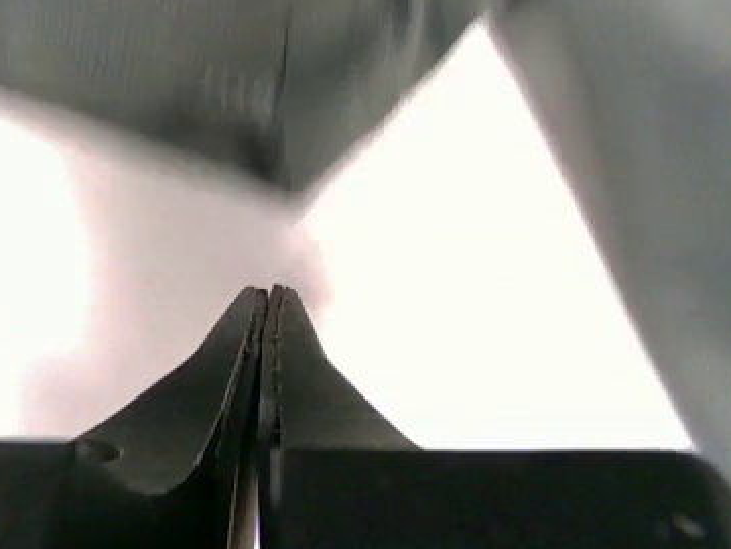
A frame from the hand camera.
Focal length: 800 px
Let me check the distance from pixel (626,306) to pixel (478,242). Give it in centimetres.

I'd say 3.0 centimetres.

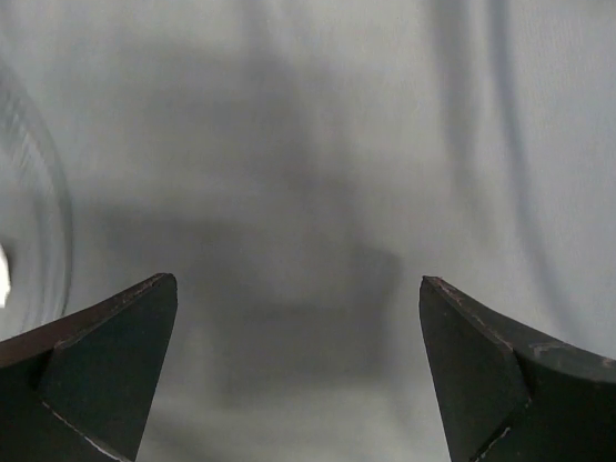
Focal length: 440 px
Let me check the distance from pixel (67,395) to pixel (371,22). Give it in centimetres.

I'd say 13.2 centimetres.

